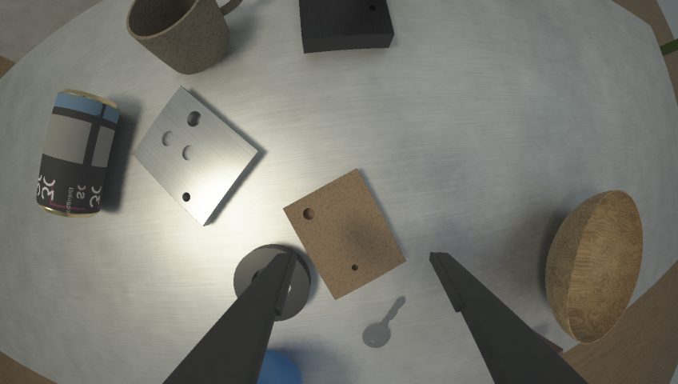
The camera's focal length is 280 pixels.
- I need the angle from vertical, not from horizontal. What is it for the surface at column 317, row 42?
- 0°
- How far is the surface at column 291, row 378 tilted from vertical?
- 5°
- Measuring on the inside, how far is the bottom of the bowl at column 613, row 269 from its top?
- 6.5 centimeters
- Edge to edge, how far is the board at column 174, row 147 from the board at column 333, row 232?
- 4.4 centimeters
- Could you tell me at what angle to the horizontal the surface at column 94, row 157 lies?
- 85°
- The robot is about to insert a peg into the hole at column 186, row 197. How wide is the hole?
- 0.8 centimeters
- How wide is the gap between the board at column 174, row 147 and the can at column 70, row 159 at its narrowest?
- 3.0 centimeters
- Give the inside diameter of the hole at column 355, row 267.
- 0.5 centimeters
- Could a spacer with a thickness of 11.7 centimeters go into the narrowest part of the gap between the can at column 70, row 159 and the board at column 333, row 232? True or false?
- true
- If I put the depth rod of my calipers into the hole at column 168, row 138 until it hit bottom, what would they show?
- 0.4 centimeters
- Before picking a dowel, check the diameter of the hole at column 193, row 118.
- 1.4 centimeters
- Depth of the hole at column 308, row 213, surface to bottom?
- 0.9 centimeters
